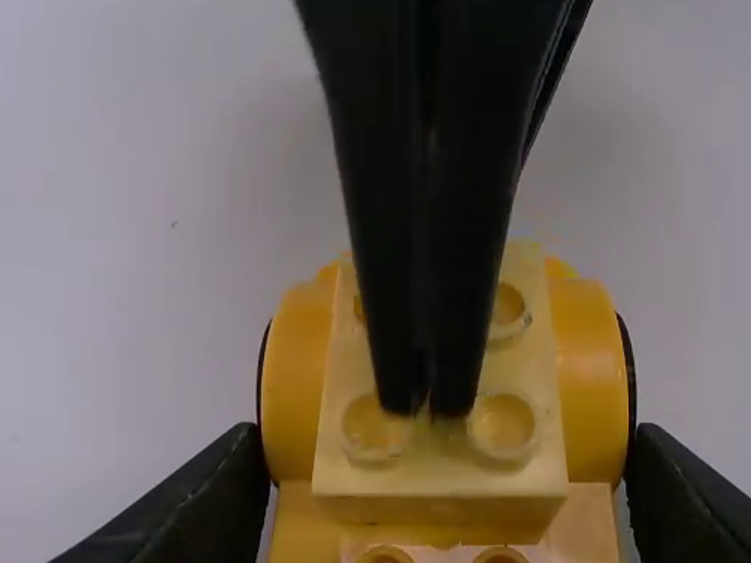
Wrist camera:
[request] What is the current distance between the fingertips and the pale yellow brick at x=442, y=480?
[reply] Estimated at 25 mm.
